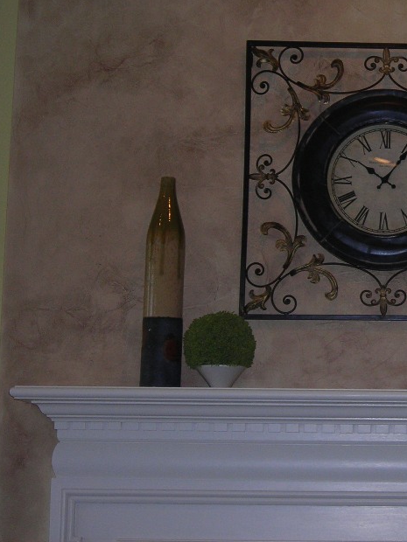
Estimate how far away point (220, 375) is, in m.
4.003
